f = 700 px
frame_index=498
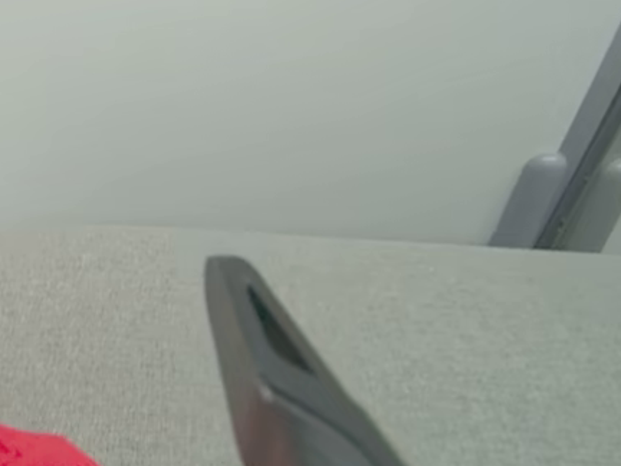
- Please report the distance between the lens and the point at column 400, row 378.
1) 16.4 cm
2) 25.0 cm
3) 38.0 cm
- 3) 38.0 cm
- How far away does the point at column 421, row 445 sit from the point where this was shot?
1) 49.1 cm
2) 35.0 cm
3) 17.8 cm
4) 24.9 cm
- 2) 35.0 cm
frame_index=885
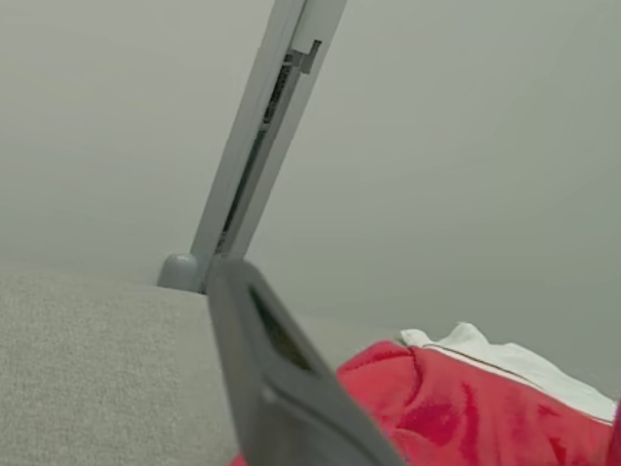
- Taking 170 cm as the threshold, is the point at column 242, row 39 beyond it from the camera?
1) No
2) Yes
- 1) No
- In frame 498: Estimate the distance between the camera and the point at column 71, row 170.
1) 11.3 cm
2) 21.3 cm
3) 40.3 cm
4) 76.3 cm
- 4) 76.3 cm
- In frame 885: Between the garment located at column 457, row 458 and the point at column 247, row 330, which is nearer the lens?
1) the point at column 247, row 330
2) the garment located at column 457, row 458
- 1) the point at column 247, row 330
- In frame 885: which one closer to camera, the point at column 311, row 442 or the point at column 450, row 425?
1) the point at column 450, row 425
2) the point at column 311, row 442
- 2) the point at column 311, row 442
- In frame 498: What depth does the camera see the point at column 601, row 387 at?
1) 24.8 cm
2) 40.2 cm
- 2) 40.2 cm
